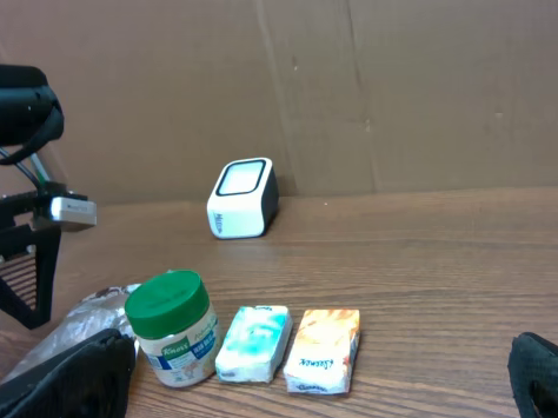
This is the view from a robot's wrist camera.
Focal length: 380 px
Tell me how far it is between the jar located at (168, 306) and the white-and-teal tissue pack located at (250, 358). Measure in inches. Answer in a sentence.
Taking depth into account, the jar located at (168, 306) and the white-and-teal tissue pack located at (250, 358) are 3.2 inches apart.
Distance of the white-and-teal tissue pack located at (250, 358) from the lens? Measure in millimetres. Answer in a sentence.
Looking through the camera, the white-and-teal tissue pack located at (250, 358) is about 323 millimetres away.
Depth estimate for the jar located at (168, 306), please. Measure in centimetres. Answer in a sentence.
Measured from the camera, the jar located at (168, 306) is 31.0 centimetres away.
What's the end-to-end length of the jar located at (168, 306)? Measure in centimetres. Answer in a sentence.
From one end to the other, the jar located at (168, 306) is roughly 10.1 centimetres.
